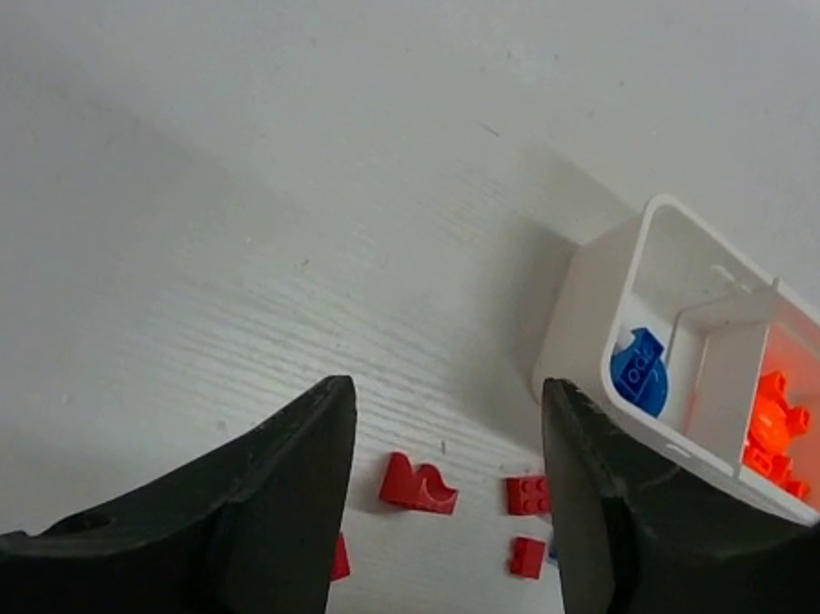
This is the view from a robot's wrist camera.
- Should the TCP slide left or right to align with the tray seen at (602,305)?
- Right.
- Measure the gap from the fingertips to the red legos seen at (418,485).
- 12.6 cm.
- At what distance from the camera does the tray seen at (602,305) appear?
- 29.2 cm.
